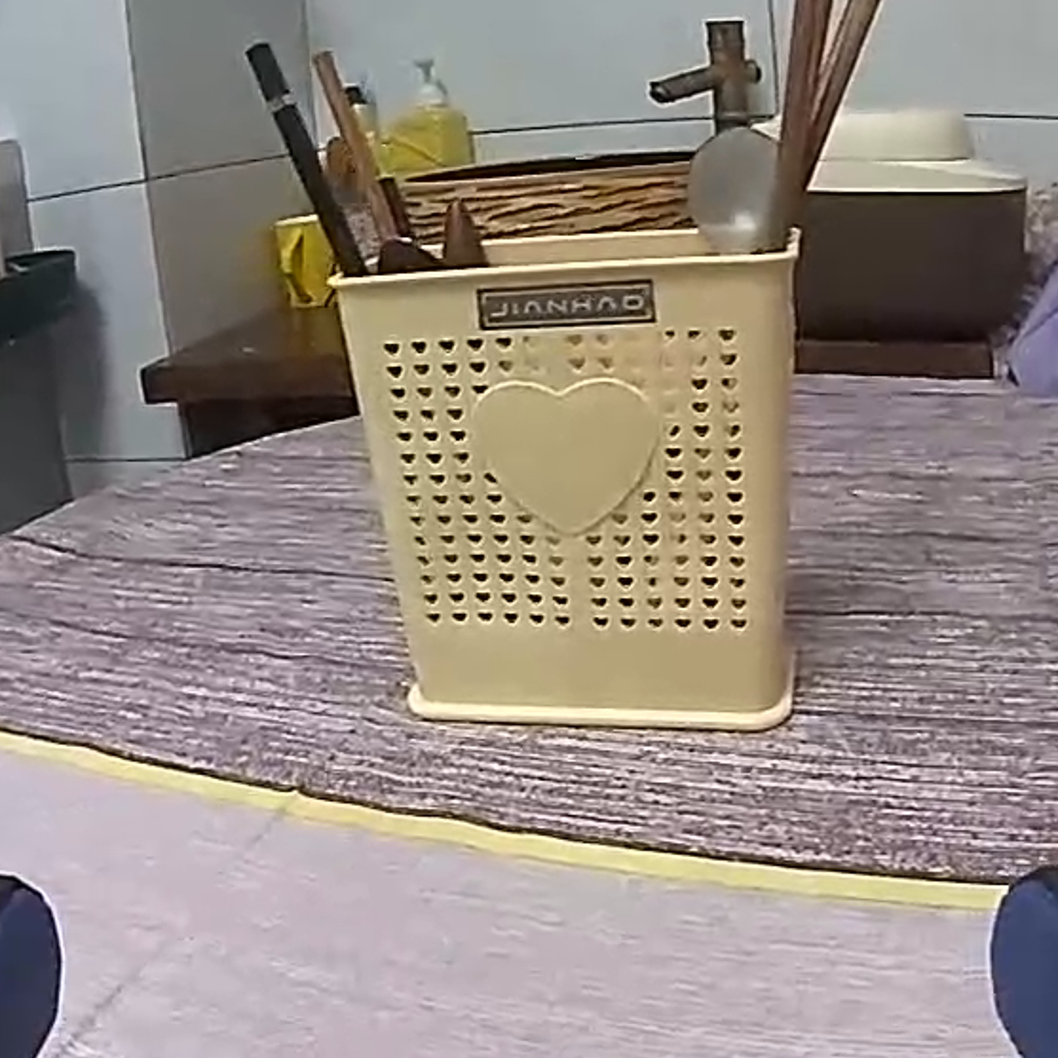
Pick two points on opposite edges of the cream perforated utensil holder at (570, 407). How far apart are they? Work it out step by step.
Physical span ≈ 13.0 cm
Edge pixels: (374, 478), (786, 480)
Span in pixels = √((786 - 374)² + (480 - 478)²) = 412 px
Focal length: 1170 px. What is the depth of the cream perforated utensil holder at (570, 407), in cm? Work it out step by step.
Depth = focal length · physical span / span in pixels = 1170 · 13.0 / 412 = 36.9 cm
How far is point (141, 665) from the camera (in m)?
0.463
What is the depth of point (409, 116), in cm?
133.5
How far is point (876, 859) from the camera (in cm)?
30.4
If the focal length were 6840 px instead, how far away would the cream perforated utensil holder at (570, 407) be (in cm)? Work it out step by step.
Depth = focal length · physical span / span in pixels = 6840 · 13.0 / 412 = 215.8 cm
